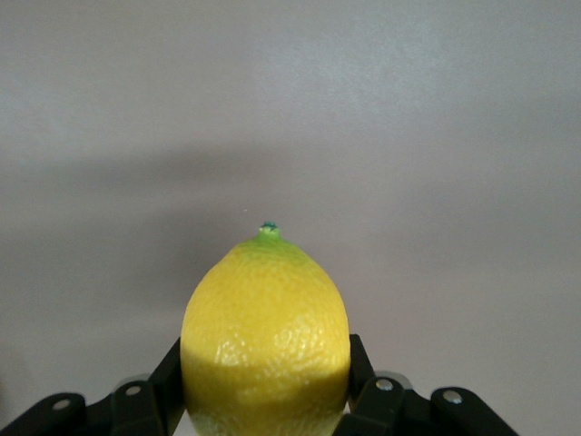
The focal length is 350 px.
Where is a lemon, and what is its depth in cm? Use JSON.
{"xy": [265, 347], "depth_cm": 11.8}
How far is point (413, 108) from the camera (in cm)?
28.3
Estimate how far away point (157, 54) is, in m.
0.268
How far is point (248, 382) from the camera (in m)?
0.117
